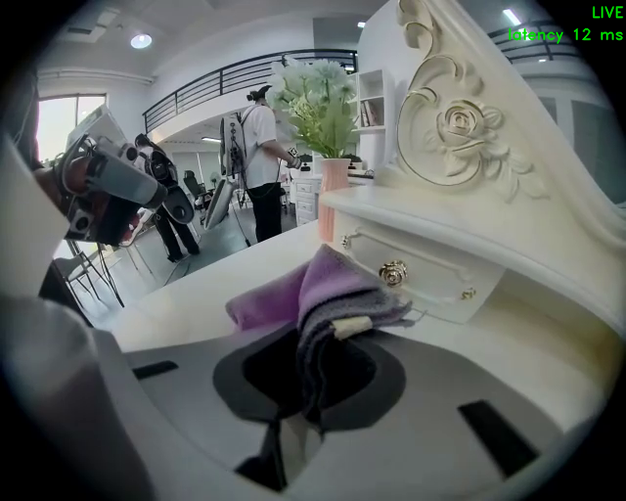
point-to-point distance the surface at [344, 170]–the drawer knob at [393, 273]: 0.160 m
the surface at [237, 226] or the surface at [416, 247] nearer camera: The surface at [416, 247]
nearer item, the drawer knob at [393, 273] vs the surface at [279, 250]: The drawer knob at [393, 273]
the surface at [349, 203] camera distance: 0.128 m
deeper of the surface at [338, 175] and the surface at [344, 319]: The surface at [338, 175]
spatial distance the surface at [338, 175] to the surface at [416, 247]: 0.148 m
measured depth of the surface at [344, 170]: 0.198 m
